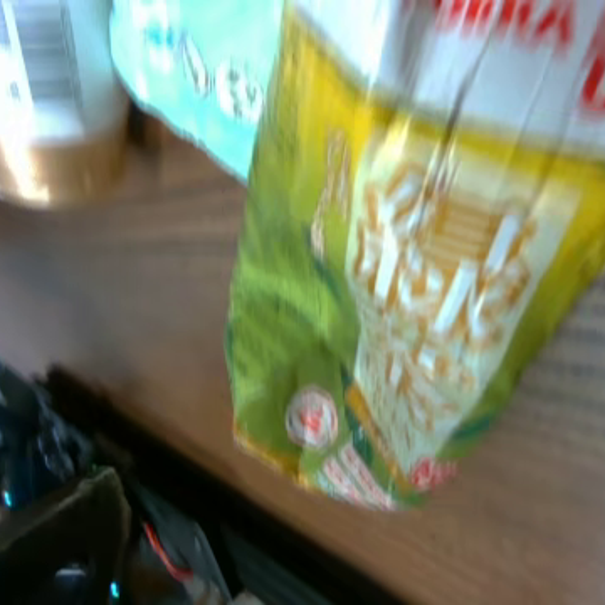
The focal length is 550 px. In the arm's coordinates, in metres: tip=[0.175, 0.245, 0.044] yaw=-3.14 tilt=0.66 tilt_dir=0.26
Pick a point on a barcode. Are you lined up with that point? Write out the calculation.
Barcode: pixel (42, 26)
Spot straight below the gripper: (408, 462)
Offset right in the picture ≈ -0.123 m
Offset up in the picture ≈ 0.063 m
Picture right, in the arm's axes = (cos(yaw), sin(yaw)) = (cos(-3.14), sin(-3.14)) = (-1.000, -0.002)
Picture up, in the arm's axes = (-sin(yaw), cos(yaw)) = (0.002, -1.000)
Move = offset right * picture right + offset up * picture up = -0.123 * (-1.000, -0.002) + 0.063 * (0.002, -1.000) = (0.123, -0.063) m
Goal = tip + move = (0.175, 0.245) + (0.123, -0.063) = (0.298, 0.182) m
Distance to move = sqrt(0.123^2 + (-0.063)^2) = 0.138 m
Lined up (within 0.02 m)? 0.138 >= 0.02, so no
